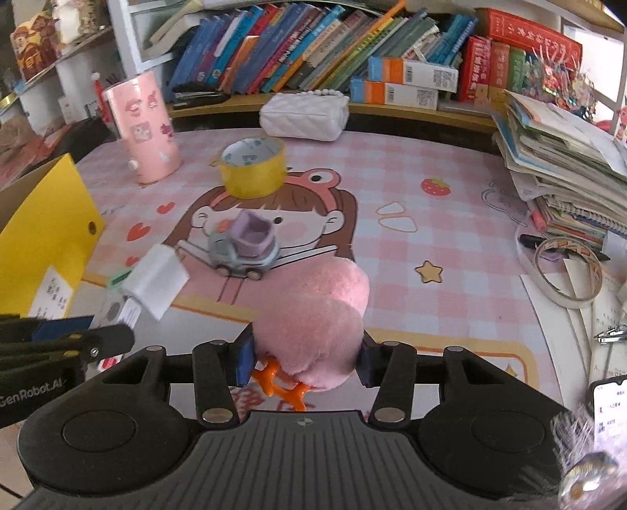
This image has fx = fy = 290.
Prompt: Compute the norm of the vector from the pink plush toy at (313, 321) to point (515, 330). [cm]
Response: 18.7 cm.

Prompt: What's the straight distance from point (116, 340) over to point (283, 408) in cm?
Response: 11.2 cm.

Prompt: What's the distance from my viewpoint to the pink plush toy at (313, 321) in cm?
Response: 11.0 cm.

